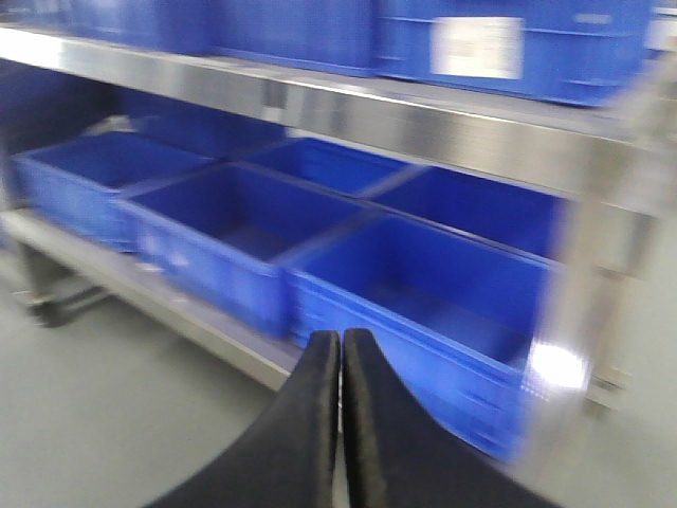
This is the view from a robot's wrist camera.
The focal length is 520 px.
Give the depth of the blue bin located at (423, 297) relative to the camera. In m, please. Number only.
1.164
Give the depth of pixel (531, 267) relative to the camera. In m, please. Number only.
1.031
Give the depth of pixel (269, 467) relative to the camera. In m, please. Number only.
0.066
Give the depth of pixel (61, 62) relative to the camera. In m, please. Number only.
0.989
